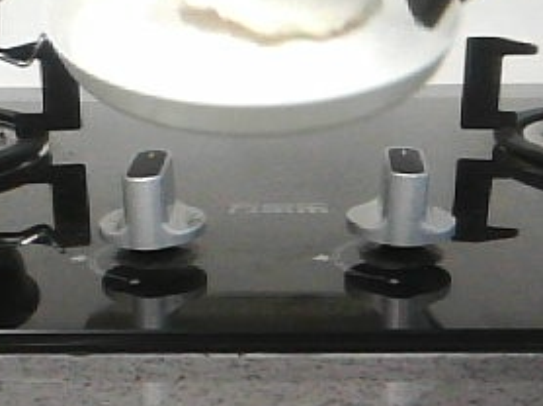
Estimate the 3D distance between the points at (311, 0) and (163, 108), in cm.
11.2
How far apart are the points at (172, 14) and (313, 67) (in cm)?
8.3
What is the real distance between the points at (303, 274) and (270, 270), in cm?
2.9
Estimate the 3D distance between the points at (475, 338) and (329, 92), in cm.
11.4
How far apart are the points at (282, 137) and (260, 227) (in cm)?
7.9
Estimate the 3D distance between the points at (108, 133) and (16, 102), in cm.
7.9
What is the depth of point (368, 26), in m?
0.439
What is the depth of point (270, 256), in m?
0.842
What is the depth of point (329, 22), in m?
0.433
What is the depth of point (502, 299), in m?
0.474
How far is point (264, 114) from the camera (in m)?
0.362
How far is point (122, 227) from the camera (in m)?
0.349
